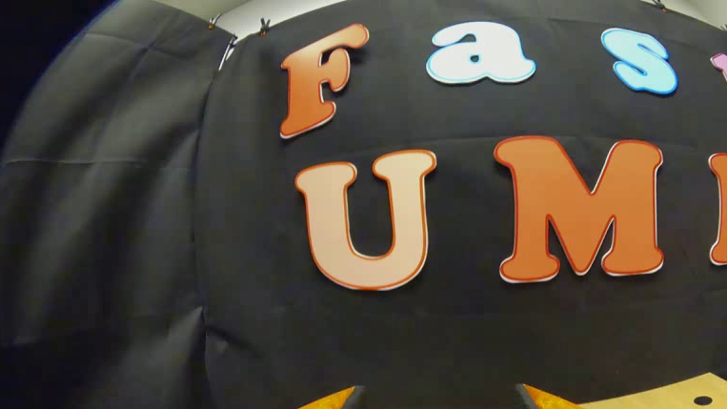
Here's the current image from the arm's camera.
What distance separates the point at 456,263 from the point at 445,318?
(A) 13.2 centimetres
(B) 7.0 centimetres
A
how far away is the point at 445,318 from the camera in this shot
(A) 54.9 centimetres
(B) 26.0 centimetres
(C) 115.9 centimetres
A
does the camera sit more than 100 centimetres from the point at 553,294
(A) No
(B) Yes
A
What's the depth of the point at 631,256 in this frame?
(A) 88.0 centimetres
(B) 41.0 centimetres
B
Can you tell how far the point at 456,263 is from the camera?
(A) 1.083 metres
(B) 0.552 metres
B
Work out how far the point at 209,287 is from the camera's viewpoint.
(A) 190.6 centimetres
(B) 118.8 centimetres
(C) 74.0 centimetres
C
